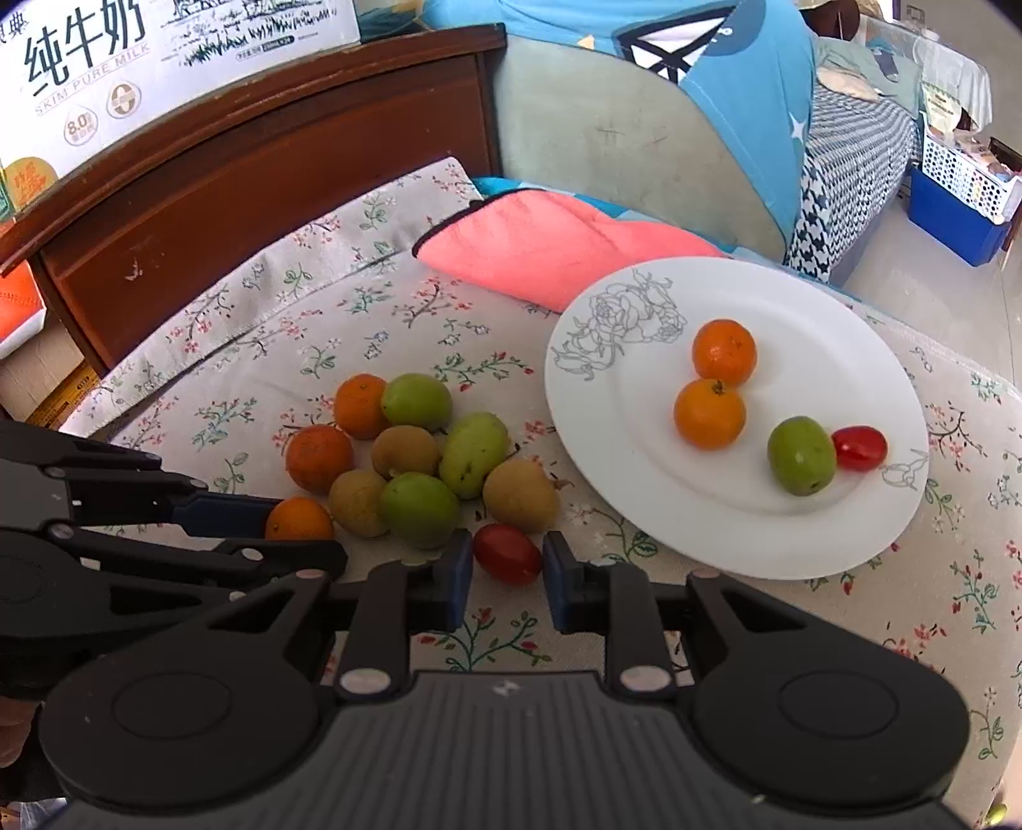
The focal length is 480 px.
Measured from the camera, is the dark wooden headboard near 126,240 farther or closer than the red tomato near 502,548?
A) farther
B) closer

A

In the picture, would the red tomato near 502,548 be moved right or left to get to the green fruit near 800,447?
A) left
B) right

B

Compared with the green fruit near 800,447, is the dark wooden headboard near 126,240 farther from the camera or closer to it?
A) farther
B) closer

A

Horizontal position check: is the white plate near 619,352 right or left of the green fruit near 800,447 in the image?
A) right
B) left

B

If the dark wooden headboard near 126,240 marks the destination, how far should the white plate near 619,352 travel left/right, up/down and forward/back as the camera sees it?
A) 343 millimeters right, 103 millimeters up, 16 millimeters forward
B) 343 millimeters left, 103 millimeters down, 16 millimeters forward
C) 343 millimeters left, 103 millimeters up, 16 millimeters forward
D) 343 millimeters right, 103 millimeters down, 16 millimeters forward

C

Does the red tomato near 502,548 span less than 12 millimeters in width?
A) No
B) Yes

A

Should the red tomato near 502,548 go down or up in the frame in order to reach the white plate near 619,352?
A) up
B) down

A

